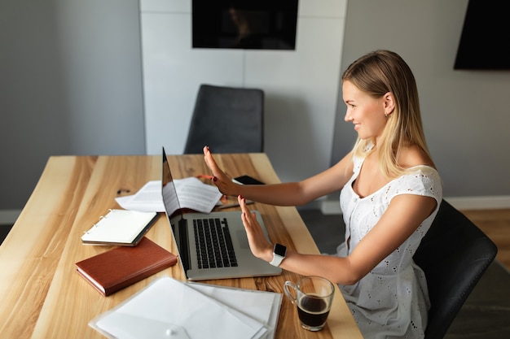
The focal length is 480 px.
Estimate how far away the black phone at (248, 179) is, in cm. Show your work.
Opposite edges: (233, 179), (264, 183)
True span across the line of sight ≈ 12.6 cm
Span in pixels = sqrt((264 - 233)^2 + (183 - 179)^2) = 31 px
Distance = focal length * true span / span in pixels = 480 * 12.6 / 31 = 195.1 cm
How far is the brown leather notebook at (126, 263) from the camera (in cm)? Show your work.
Opposite edges: (87, 281), (166, 249)
True span across the line of sight ≈ 21.9 cm
Span in pixels = sqrt((166 - 87)^2 + (281 - 249)^2) = 85 px
Distance = focal length * true span / span in pixels = 480 * 21.9 / 85 = 123.7 cm
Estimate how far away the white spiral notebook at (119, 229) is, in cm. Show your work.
Opposite edges: (81, 239), (158, 215)
True span across the line of sight ≈ 24.2 cm
Span in pixels = sqrt((158 - 81)^2 + (239 - 215)^2) = 81 px
Distance = focal length * true span / span in pixels = 480 * 24.2 / 81 = 143.4 cm
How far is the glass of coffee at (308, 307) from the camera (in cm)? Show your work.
Opposite edges: (313, 275), (313, 331)
True span across the line of sight ≈ 12.2 cm
Span in pixels = 331 - 275 = 56 px
Distance = focal length * true span / span in pixels = 480 * 12.2 / 56 = 104.6 cm
